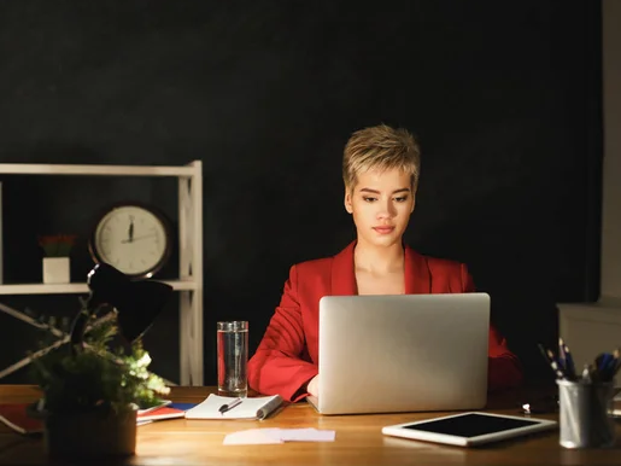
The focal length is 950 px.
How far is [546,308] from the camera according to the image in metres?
3.97

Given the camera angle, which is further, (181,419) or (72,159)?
(72,159)

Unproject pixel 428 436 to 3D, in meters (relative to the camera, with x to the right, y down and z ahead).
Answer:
(0.22, 0.38, 1.75)

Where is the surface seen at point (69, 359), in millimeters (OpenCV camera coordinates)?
(-427, 223, 1686)

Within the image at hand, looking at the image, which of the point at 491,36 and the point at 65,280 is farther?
the point at 491,36

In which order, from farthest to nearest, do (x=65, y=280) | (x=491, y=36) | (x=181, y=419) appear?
(x=491, y=36)
(x=65, y=280)
(x=181, y=419)

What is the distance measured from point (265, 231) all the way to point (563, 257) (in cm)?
127

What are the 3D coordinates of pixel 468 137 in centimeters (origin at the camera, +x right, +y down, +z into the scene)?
(65, -39, 389)

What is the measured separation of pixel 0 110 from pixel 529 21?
2143mm

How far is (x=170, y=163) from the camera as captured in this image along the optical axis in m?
3.65

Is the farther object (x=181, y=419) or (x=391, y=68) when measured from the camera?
(x=391, y=68)

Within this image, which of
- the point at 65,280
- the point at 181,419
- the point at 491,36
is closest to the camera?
the point at 181,419

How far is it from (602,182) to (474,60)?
0.73 meters

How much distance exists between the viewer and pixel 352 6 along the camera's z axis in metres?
3.80

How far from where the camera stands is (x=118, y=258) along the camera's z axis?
339 centimetres

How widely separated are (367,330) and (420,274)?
29.8 inches

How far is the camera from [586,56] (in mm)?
3951

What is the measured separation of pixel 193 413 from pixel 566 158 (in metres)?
2.43

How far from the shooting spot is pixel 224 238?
12.2 ft

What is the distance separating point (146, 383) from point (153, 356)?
2.00 metres

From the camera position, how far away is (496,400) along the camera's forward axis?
222 cm

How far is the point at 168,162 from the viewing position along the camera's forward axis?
365 cm

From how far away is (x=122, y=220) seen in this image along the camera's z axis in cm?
341
